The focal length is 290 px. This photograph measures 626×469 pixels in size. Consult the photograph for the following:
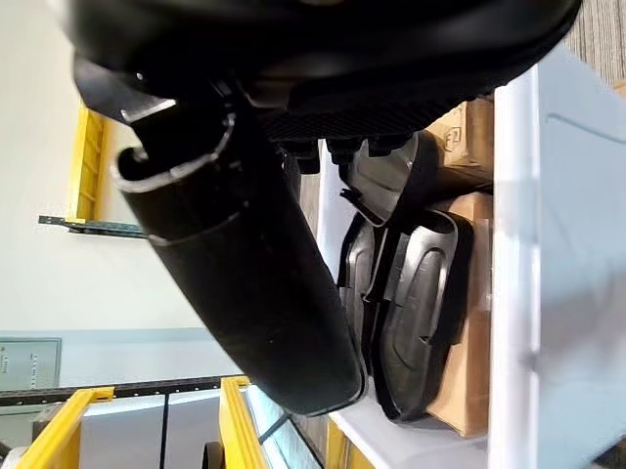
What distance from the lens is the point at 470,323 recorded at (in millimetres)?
342

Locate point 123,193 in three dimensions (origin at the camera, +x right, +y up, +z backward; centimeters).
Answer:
(-3.3, 0.9, -5.2)

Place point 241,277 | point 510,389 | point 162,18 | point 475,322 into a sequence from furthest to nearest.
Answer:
1. point 475,322
2. point 510,389
3. point 241,277
4. point 162,18

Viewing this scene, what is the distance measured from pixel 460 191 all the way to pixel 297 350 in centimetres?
37.5

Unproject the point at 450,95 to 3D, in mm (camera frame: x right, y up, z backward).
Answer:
(26, 28, -57)

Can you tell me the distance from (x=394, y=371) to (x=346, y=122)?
0.40 metres

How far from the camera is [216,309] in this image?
65mm

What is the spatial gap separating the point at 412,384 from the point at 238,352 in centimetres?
35.6

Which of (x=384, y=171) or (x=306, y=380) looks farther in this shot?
(x=384, y=171)

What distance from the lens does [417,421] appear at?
1.255 ft

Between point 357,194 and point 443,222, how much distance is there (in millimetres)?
152

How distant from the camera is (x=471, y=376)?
33.6 centimetres

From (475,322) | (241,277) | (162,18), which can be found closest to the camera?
(162,18)

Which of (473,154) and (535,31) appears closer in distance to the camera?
(535,31)

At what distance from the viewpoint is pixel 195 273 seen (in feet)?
0.20

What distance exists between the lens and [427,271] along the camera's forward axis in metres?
0.37

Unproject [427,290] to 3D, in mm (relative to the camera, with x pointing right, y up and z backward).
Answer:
(140, -58, -360)

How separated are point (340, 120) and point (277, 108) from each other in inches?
0.70

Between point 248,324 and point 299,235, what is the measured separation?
0.02 meters

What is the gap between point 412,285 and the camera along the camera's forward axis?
38.6 cm

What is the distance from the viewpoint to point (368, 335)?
0.44m

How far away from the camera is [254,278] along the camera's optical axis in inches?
2.45
